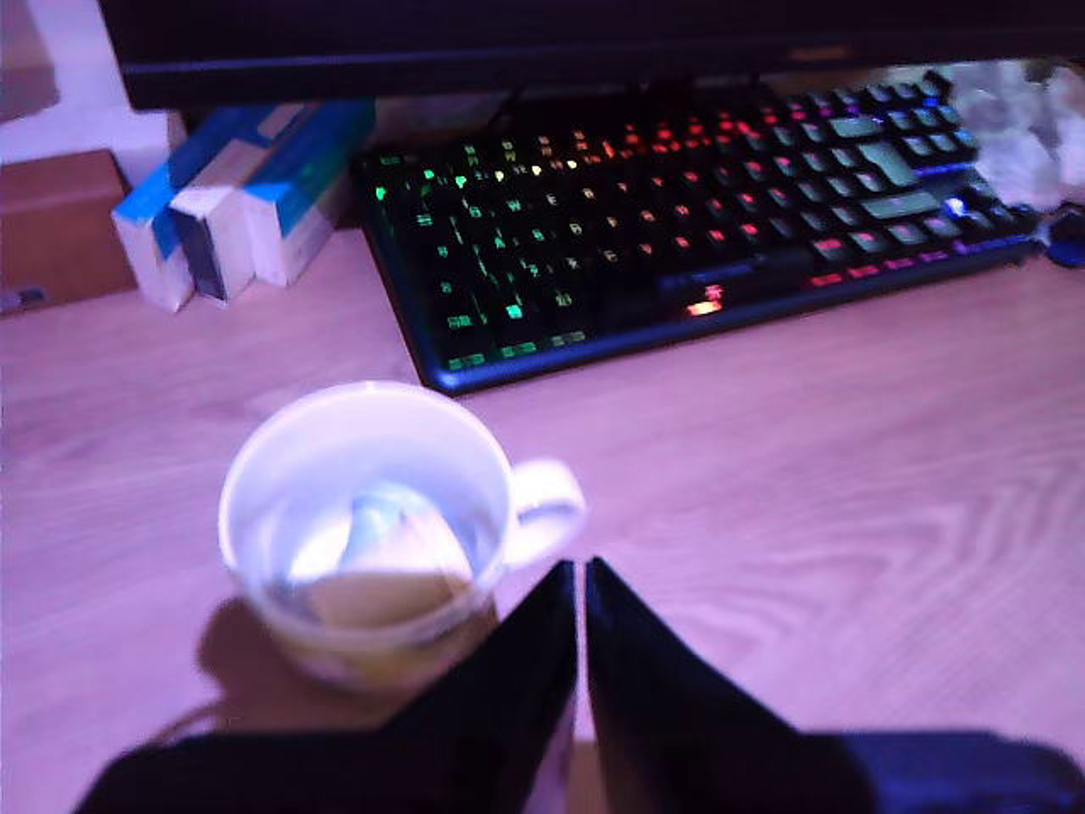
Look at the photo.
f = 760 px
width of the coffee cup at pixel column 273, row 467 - 82 mm
